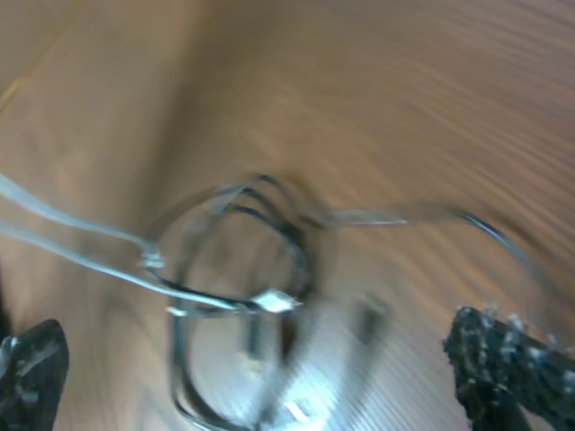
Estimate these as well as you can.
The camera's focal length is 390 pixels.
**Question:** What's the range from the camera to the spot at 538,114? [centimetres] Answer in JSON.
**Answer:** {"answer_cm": 25.1}

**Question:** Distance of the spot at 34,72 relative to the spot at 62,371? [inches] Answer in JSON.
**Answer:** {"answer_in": 31.5}

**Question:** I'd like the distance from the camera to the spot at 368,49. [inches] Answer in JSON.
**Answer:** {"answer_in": 12.9}

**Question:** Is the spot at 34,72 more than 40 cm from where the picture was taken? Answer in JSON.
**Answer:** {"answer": true}

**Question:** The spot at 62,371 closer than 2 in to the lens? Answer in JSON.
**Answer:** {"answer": false}

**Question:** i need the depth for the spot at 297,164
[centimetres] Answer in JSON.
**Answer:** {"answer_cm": 32.5}

